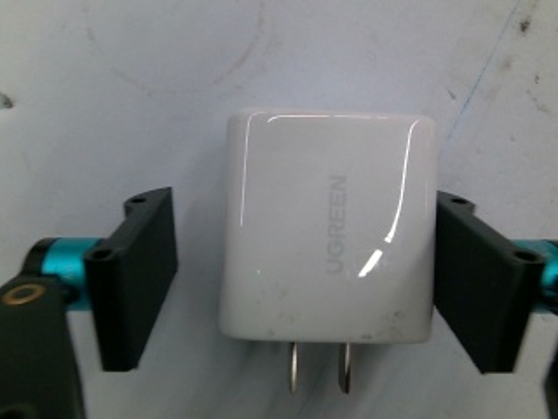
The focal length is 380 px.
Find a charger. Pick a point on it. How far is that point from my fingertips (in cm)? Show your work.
Where the fingertips would meet: pixel (292, 234), depth ≈ 11.4 cm
Charger: pixel (330, 261), depth ≈ 7.9 cm
Forward = object depth - fingertip depth = 7.9 - 11.4 = -3.5 cm
Right of the fingertips ≈ 0.5 cm
Down from the fingertips ≈ 0.3 cm
Straight-line distance = sqrt(forward^2 + right^2 + down^2) = sqrt((-3.5)^2 + 0.5^2 + 0.3^2) = 3.5 cm
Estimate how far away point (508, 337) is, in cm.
6.4
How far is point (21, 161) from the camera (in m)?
0.10
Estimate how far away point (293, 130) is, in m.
0.08
